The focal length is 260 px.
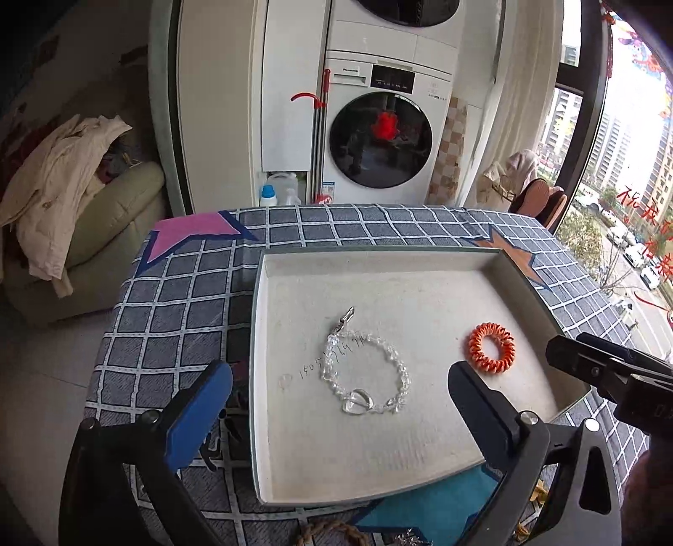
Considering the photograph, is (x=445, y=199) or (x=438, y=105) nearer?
(x=438, y=105)

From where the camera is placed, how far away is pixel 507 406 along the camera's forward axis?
6.8cm

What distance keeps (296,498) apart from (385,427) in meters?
0.080

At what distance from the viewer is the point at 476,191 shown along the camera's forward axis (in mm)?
969

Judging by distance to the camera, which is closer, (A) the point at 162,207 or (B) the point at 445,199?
(A) the point at 162,207

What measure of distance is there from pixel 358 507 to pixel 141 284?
0.991 feet

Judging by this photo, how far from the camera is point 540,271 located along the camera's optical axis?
12.85 inches

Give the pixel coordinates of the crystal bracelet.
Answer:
[365, 370]

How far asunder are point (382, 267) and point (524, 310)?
0.584 ft

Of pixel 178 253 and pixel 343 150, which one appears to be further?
pixel 343 150

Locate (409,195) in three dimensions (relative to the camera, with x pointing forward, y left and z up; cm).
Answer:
(128.0, -37.4, 48.7)

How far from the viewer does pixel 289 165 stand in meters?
1.136

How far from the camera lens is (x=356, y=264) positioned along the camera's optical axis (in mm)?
264

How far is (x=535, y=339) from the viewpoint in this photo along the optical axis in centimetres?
22.3

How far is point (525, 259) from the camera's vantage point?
342mm

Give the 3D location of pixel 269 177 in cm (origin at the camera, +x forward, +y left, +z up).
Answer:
(117.5, 34.6, 54.6)

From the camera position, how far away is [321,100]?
0.772 meters

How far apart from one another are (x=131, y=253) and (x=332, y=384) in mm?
788
